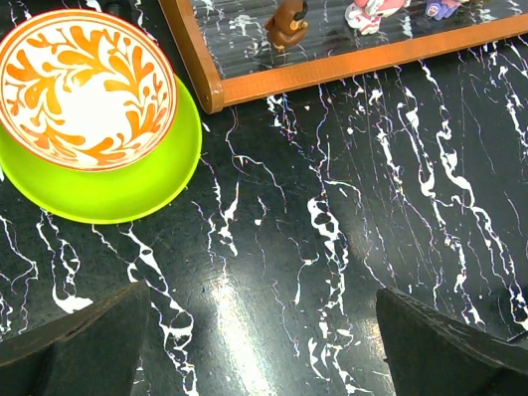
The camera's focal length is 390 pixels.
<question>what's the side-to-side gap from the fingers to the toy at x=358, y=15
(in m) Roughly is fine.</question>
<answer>right: 0.08</answer>
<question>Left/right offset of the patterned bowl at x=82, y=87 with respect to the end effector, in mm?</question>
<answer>left: 143</answer>
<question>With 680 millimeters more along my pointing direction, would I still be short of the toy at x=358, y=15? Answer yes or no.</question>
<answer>no</answer>
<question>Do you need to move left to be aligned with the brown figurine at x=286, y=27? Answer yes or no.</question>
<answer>no</answer>
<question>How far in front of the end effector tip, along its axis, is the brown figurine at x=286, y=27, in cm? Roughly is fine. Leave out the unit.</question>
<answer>26</answer>
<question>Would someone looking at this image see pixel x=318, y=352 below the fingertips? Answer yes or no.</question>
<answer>yes</answer>
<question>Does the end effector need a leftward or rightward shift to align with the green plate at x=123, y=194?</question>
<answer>left</answer>
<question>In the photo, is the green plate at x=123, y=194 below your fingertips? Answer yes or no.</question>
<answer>no</answer>
